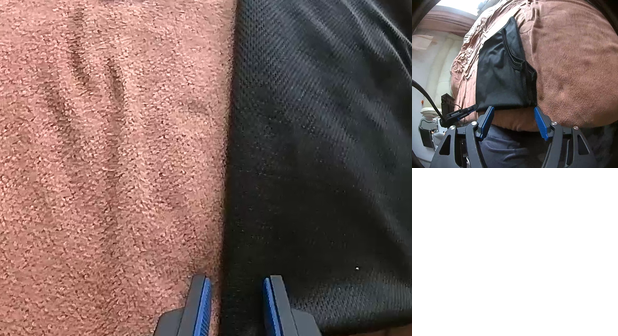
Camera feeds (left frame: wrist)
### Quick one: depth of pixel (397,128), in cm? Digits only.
16.5

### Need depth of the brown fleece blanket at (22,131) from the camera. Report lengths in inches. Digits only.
3.9

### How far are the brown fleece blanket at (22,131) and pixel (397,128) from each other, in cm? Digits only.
18.8

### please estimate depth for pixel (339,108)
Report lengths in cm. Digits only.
14.8

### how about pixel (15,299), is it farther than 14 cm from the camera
no

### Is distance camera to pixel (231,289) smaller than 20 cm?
yes

